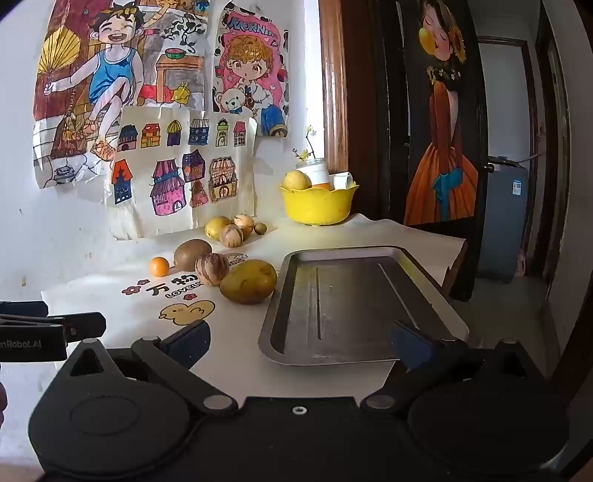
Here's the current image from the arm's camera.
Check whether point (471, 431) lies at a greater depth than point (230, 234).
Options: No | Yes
No
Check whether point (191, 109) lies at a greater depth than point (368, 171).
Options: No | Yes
No
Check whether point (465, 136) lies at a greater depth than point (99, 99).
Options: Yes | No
Yes
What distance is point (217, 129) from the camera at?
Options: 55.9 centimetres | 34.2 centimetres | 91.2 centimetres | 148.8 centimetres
55.9 centimetres
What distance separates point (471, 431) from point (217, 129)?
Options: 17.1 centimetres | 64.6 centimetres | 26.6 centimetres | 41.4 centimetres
64.6 centimetres
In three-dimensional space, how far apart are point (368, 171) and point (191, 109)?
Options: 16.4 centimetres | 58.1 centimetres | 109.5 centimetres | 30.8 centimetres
58.1 centimetres
